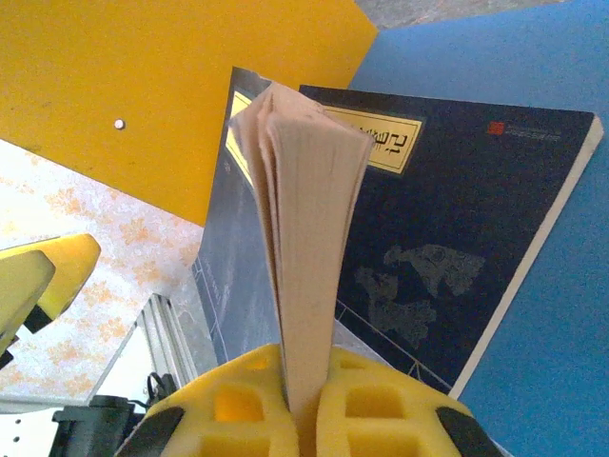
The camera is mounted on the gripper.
<question>Looking at this photo, what's the depth of the point at column 125, row 437?</question>
<answer>~44.2cm.</answer>
<question>What's the z-distance of the point at column 44, row 133 from the camera?</question>
<answer>~19.9cm.</answer>
<question>What depth does the camera see the point at column 478, row 198 at?</question>
<answer>~16.5cm.</answer>
<question>please estimate depth for the point at column 502, row 154</question>
<answer>~16.3cm.</answer>
<question>How much distance lies between the point at column 478, row 198 and the point at column 502, row 154, point to point?</question>
<answer>~2.2cm.</answer>
<question>I need the depth offset of the point at column 378, row 179 relative to the point at column 582, row 89, please.</question>
<answer>~4.7cm.</answer>
<question>Is it more than 30cm from the camera to the point at column 229, row 69? (yes/no)</question>
<answer>No.</answer>
